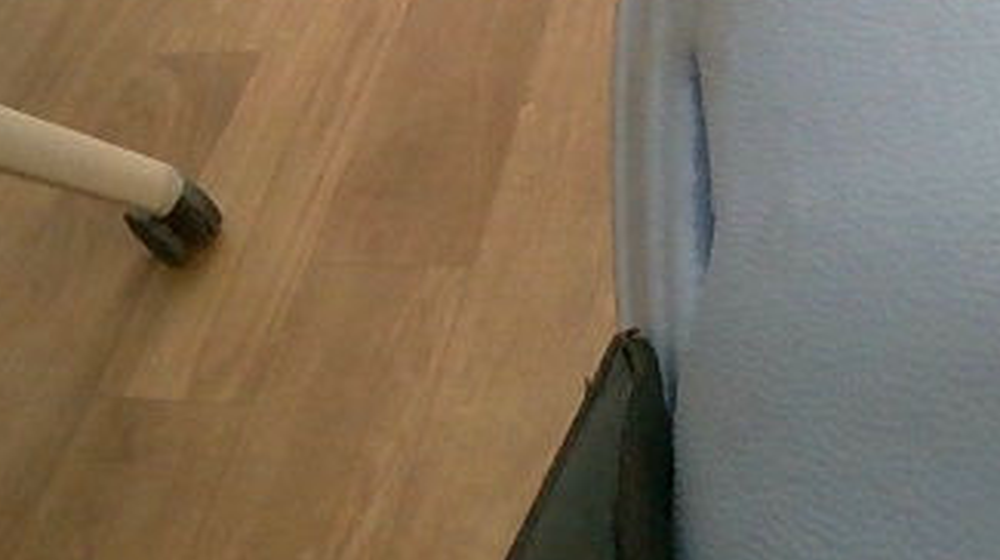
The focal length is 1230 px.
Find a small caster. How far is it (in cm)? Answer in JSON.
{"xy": [180, 232], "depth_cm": 79.1}
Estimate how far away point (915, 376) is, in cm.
6.9
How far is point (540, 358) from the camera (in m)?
0.68
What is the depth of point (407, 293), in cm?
74.2
